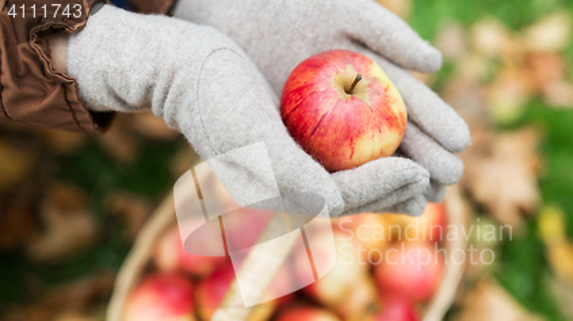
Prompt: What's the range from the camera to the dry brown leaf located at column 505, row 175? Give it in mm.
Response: Roughly 610 mm.

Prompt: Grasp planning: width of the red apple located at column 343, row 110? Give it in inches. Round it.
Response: Roughly 3 in.

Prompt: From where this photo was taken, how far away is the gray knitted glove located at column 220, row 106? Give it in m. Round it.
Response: Roughly 0.33 m.

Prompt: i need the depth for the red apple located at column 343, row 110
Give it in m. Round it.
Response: Roughly 0.35 m.

